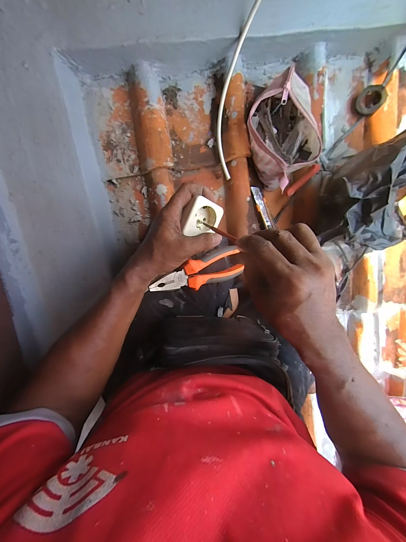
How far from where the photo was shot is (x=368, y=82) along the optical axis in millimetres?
516

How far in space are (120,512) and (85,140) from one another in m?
0.55

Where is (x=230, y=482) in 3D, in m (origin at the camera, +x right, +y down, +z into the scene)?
(0.022, 0.171, 0.178)

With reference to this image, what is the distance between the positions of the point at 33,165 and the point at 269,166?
0.46 metres

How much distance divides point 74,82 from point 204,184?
1.051 feet

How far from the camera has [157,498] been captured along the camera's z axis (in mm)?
149

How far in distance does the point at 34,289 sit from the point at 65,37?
44.2 cm

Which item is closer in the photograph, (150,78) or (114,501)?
(114,501)

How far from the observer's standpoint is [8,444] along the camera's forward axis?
0.671ft

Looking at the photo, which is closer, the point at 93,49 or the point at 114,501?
the point at 114,501

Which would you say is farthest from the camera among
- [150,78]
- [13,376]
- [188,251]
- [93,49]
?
[150,78]

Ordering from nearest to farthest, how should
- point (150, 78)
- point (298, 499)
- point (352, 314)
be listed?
1. point (298, 499)
2. point (150, 78)
3. point (352, 314)

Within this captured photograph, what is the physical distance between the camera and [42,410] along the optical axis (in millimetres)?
259

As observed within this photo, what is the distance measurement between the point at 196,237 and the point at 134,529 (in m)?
0.28

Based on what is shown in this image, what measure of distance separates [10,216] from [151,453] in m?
0.45

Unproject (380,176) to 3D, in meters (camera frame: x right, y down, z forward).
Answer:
(0.315, -0.167, 0.391)

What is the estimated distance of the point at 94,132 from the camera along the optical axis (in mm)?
467

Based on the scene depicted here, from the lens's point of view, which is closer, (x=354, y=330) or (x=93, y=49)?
(x=93, y=49)

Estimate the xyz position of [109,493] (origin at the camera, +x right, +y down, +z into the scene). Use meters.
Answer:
(-0.064, 0.153, 0.152)

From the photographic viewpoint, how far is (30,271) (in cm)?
42.1

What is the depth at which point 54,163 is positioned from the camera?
40.5 centimetres

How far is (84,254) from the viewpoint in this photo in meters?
0.45

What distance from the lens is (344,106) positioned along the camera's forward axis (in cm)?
52.8
